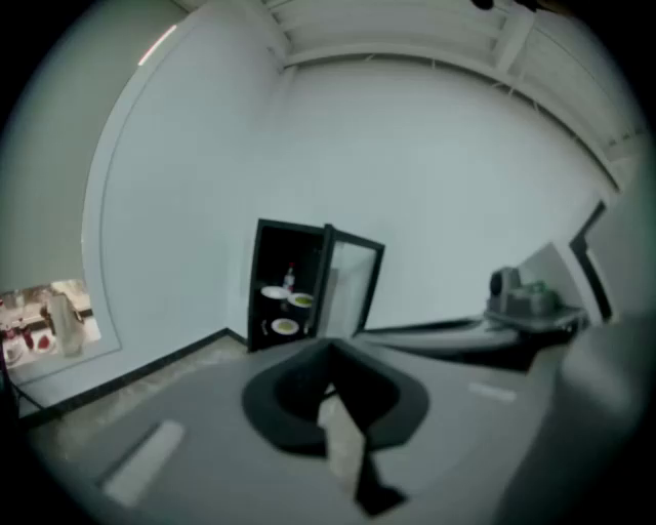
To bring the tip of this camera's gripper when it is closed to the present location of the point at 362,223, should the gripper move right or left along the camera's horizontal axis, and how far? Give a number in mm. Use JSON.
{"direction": "right", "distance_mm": 192}

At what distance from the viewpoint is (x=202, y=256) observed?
2.996 feet

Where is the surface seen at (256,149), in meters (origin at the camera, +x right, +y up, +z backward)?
(-0.618, 0.973, -1.068)

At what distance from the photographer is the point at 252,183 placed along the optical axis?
1.086 m

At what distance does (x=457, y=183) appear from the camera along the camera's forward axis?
28.55 inches

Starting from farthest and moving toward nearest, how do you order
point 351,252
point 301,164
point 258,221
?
point 301,164
point 351,252
point 258,221

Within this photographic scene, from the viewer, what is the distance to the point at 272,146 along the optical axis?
1.033m

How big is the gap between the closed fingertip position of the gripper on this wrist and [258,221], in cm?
71.9

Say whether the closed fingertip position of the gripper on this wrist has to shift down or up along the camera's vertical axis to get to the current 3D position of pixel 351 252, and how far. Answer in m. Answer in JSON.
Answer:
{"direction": "up", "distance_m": 0.108}

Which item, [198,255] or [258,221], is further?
[198,255]

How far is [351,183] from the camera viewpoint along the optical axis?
2.973ft

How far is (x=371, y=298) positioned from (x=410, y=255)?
34.3cm

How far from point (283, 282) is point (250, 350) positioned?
1.502ft

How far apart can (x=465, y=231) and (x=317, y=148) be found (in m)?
1.120

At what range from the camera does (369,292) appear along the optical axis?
815 millimetres

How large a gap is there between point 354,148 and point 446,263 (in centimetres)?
93.6

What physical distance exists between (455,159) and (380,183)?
54.0 centimetres

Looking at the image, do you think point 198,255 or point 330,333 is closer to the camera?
point 330,333

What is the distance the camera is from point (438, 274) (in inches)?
31.63

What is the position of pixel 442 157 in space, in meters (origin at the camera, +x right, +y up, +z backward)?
(0.714, 0.670, -0.732)

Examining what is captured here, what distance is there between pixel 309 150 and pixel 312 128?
20.5 cm

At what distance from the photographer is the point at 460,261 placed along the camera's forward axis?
29.94 inches

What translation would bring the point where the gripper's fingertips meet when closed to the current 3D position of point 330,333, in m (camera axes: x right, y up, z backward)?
(-0.002, -0.292, -0.604)

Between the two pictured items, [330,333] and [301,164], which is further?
[301,164]

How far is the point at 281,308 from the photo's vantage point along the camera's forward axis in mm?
1005

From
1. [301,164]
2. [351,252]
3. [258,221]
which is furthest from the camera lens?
[301,164]

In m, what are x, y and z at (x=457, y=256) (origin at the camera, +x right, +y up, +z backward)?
(0.764, 0.037, -0.765)
